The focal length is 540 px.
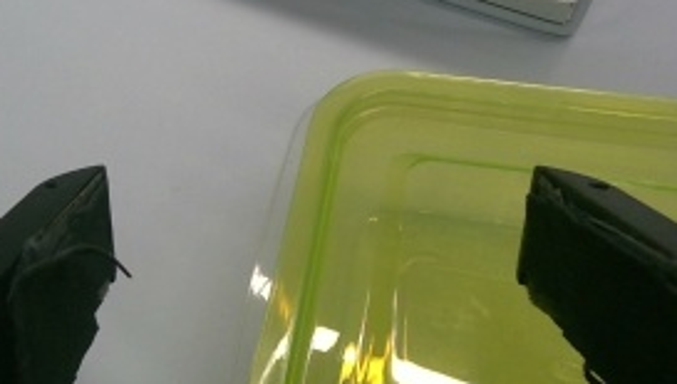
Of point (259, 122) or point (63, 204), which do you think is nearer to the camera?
point (63, 204)

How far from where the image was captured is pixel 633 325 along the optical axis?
0.256 ft

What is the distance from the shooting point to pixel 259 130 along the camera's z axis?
200mm

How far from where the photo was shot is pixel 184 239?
174mm

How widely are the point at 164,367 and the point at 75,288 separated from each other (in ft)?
0.276

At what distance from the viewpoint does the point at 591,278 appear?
85 mm

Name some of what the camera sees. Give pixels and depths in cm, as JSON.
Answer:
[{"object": "translucent yellow-green plastic container", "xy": [452, 288], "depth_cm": 17.1}]

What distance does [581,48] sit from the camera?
22.7cm

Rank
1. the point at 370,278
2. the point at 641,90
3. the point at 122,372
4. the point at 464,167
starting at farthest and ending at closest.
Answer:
the point at 641,90
the point at 464,167
the point at 370,278
the point at 122,372

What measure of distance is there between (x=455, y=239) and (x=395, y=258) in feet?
0.068

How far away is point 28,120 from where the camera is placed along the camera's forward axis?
0.653 ft

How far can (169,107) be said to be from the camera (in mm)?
205

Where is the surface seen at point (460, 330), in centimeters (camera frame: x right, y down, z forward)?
(3.4, 4.0, 16.4)

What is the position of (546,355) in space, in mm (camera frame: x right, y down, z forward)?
(55, 44, 155)

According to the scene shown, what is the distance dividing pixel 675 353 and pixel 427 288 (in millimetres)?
101

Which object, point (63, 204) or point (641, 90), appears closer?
point (63, 204)

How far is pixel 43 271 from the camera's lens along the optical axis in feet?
0.221

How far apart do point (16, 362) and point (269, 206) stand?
12.3cm
